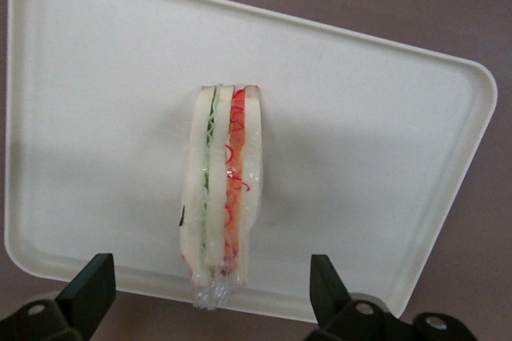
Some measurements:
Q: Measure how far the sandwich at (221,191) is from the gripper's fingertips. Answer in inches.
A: 2.4in
